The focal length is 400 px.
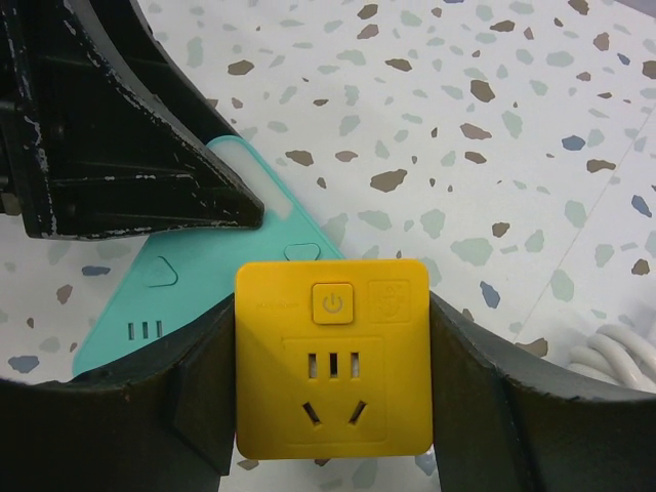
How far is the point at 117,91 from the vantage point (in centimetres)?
12.9

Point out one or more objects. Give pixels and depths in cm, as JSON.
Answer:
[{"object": "yellow cube", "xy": [333, 354], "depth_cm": 11.6}]

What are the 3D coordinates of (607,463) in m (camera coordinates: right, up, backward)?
(0.033, -0.026, -0.049)

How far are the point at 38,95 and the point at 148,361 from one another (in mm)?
95

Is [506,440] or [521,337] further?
[521,337]

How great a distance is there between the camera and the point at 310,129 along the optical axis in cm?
24.8

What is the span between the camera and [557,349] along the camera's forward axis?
0.200 meters

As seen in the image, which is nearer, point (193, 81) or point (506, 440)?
point (506, 440)

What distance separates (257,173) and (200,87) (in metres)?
0.126

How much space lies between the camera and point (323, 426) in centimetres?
11.2

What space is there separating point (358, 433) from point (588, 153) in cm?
22.5

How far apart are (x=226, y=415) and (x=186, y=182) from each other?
8.7 centimetres

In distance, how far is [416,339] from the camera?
117mm

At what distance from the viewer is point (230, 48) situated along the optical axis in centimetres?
27.2

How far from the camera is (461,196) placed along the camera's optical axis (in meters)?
0.231

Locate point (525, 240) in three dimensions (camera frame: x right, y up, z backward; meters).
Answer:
(0.104, 0.007, -0.221)

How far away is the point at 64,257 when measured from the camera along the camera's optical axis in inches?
8.56
